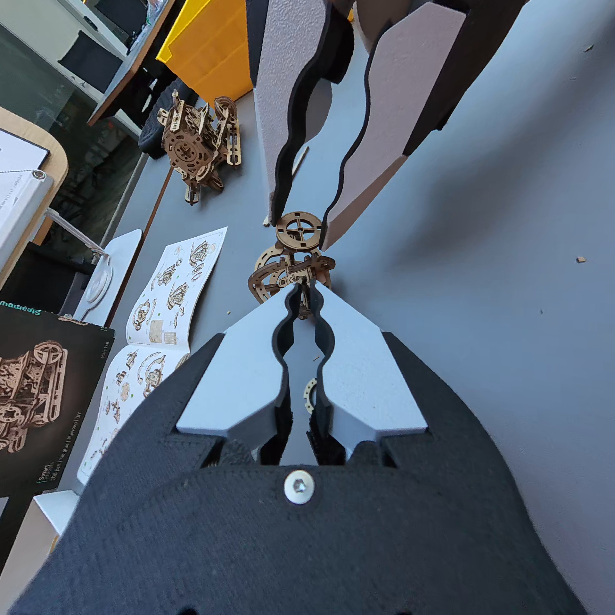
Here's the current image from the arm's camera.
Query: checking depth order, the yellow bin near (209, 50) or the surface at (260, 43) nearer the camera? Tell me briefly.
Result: The surface at (260, 43), it seems.
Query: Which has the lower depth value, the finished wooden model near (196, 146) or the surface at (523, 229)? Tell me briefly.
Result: Going with the surface at (523, 229).
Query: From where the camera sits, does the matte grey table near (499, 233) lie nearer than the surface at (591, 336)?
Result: no
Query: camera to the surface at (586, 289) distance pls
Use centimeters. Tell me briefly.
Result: Around 11.7 centimeters.
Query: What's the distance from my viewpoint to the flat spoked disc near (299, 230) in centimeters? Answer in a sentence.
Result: Its depth is about 15.6 centimeters.
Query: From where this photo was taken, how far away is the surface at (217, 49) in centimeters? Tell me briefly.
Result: Maybe 36.0 centimeters.
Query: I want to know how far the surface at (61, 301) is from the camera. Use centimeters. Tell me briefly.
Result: 106.1 centimeters, roughly.
